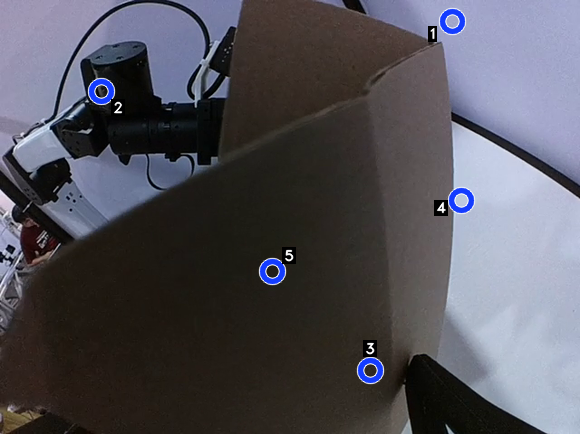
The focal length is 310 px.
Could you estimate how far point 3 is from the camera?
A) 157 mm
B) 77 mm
B
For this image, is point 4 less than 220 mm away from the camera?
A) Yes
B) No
B
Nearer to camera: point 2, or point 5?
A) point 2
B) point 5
B
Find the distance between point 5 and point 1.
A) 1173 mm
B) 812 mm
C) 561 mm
C
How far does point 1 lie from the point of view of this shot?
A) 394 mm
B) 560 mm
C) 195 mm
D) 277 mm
A
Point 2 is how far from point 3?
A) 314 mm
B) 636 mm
A
